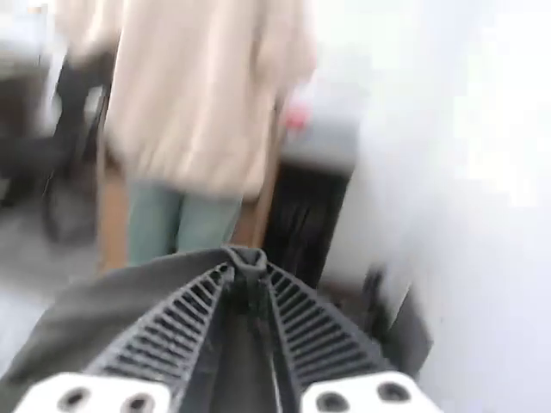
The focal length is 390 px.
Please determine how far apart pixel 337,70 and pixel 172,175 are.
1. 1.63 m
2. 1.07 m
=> 2
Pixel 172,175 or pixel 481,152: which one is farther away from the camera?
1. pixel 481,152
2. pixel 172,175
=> 1
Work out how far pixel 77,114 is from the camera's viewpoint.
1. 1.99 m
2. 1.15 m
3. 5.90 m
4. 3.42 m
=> 1
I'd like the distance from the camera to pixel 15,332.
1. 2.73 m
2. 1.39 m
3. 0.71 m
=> 2
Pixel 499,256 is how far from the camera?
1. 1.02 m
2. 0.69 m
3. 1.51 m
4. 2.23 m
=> 1
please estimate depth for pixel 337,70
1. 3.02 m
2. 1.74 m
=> 2
